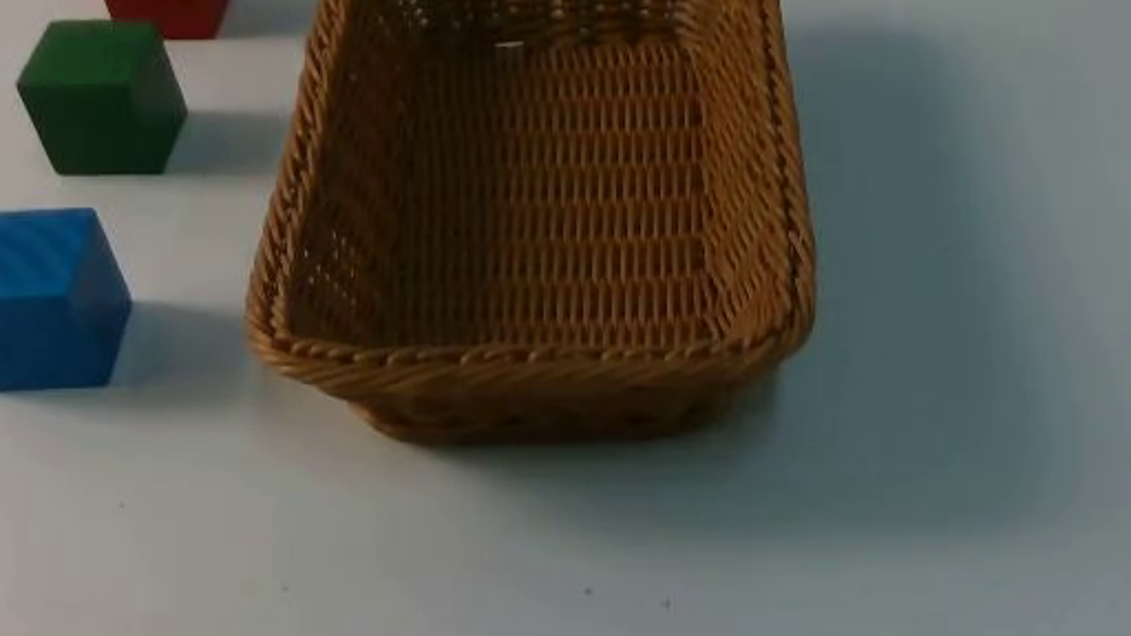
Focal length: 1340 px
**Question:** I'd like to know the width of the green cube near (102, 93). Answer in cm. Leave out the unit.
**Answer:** 7.1

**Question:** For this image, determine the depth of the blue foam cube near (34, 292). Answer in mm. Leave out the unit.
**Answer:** 496

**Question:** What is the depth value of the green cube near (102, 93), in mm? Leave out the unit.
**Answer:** 585

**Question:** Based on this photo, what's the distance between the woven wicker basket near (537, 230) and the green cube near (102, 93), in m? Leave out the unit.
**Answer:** 0.197

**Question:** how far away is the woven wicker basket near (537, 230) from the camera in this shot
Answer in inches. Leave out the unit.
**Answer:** 22.6

